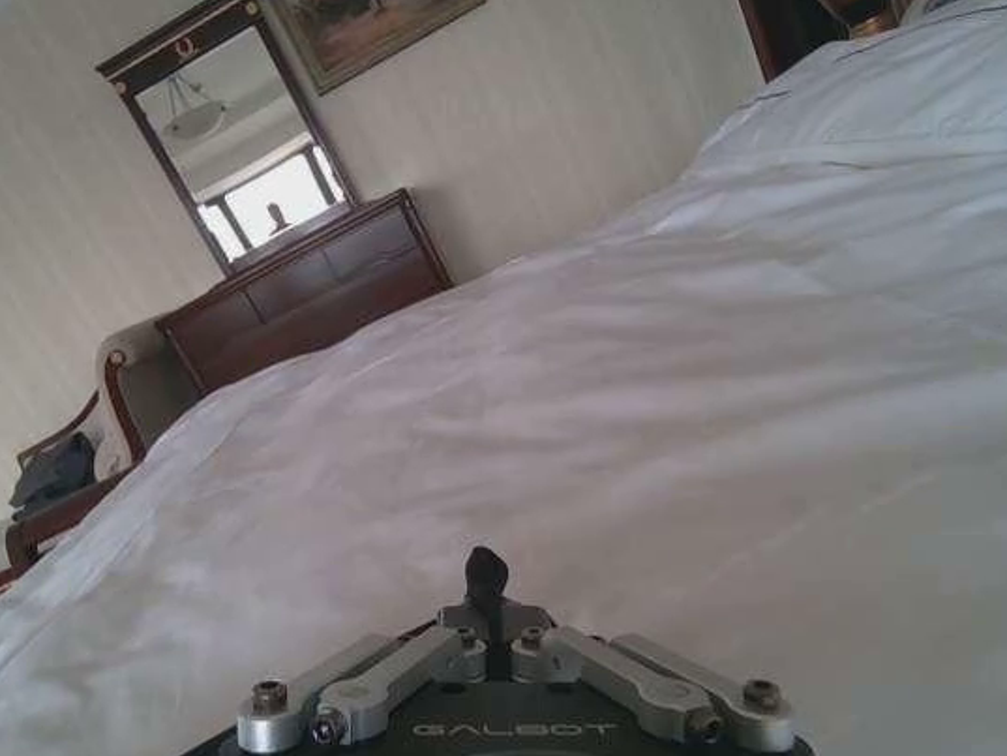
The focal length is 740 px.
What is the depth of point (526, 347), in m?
0.689
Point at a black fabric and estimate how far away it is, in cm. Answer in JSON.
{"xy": [59, 471], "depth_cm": 309.4}
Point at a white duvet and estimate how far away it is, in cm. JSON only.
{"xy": [747, 426], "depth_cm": 37.9}
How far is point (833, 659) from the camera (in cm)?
21.7
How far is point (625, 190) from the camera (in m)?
3.253
